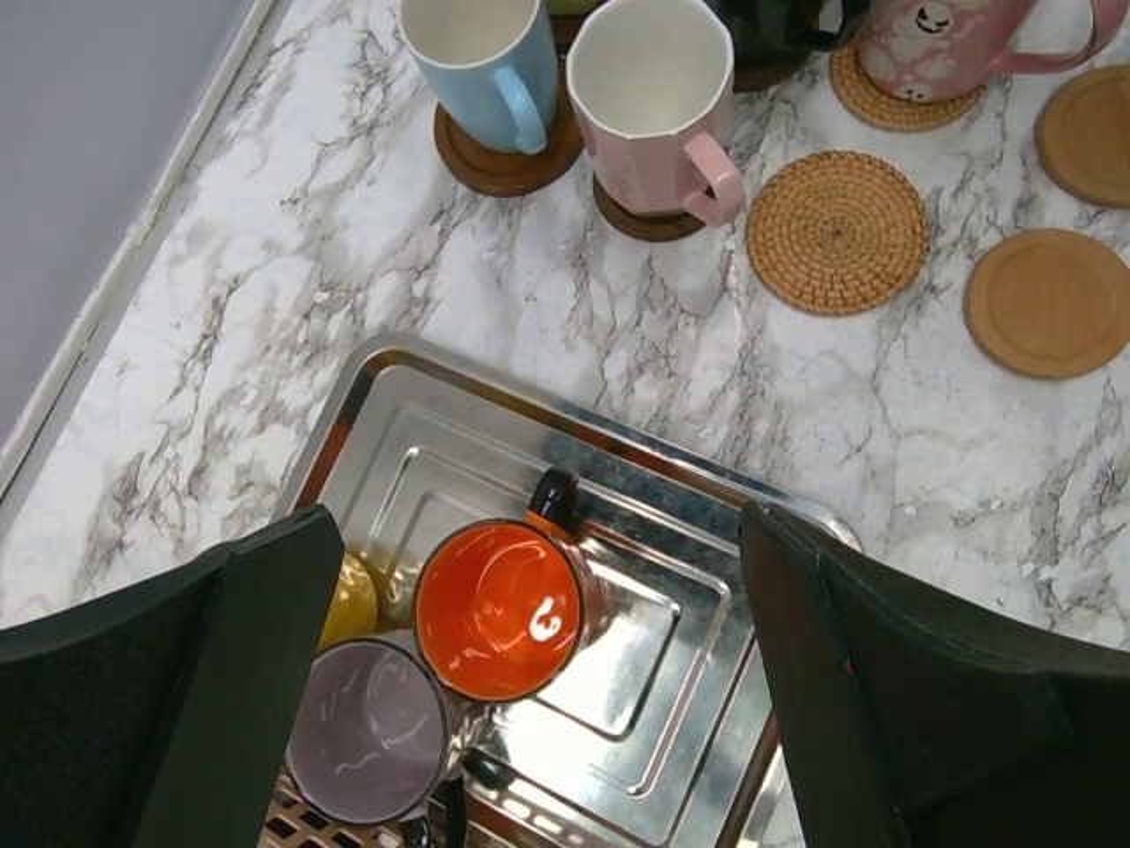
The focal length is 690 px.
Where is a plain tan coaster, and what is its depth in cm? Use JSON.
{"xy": [1049, 290], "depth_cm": 39.6}
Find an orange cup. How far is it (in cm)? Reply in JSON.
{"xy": [507, 592], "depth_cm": 39.6}
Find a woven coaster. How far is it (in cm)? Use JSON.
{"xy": [837, 237], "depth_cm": 42.5}
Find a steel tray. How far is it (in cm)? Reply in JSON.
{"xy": [648, 746], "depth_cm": 39.7}
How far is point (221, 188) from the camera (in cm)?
51.8
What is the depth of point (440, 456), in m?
0.449
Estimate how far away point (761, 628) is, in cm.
13.5
